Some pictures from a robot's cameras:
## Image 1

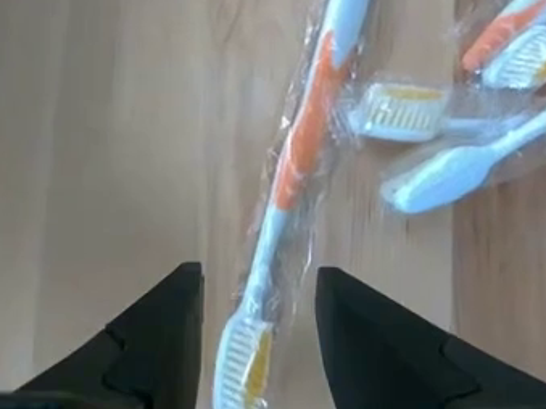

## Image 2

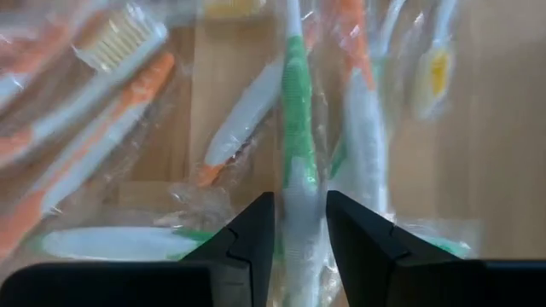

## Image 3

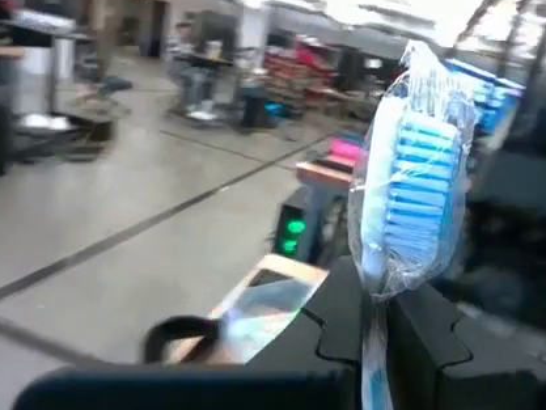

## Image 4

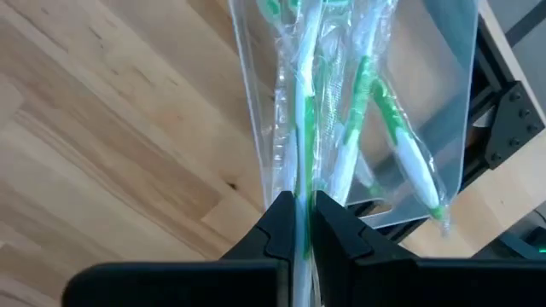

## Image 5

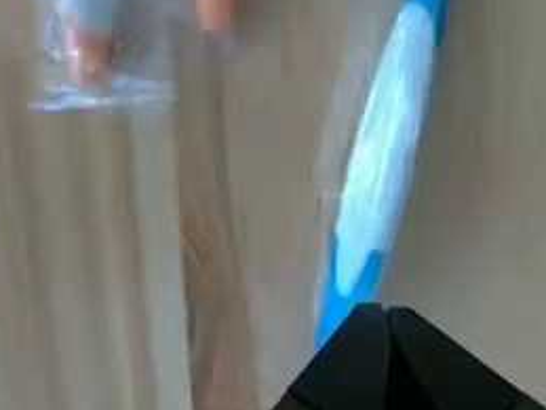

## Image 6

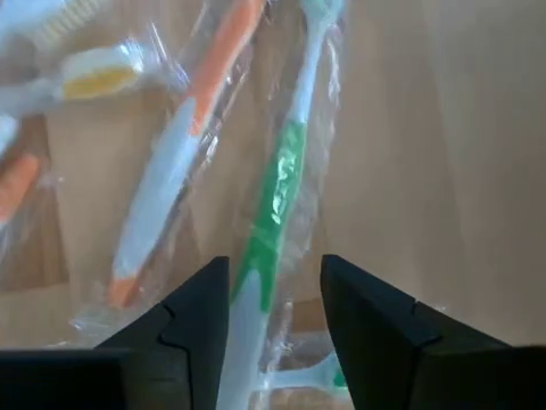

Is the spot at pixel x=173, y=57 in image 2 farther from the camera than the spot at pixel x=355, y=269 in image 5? No.
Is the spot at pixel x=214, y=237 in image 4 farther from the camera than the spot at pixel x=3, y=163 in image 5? Yes.
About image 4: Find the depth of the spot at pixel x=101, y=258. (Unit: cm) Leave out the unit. 26.1
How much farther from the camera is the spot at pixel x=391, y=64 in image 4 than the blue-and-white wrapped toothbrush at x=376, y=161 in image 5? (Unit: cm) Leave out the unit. 9.3
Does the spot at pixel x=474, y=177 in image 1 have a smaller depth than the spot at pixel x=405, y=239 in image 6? No.
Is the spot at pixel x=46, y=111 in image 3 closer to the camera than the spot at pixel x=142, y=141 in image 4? No.
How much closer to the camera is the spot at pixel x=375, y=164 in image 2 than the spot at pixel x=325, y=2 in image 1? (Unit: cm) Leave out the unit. 6.7
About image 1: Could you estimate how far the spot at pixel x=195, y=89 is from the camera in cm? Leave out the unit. 17.2
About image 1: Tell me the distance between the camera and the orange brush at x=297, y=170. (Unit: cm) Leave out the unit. 17.3
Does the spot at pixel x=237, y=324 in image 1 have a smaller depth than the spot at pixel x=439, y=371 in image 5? No.
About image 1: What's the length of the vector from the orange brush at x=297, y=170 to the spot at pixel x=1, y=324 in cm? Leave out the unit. 10.5
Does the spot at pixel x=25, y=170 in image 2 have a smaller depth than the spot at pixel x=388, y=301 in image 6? No.
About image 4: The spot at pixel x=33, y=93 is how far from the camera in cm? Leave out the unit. 20.5
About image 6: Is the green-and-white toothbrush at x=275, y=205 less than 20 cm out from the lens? Yes.
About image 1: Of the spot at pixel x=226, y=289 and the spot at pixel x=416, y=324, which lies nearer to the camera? spot at pixel x=416, y=324
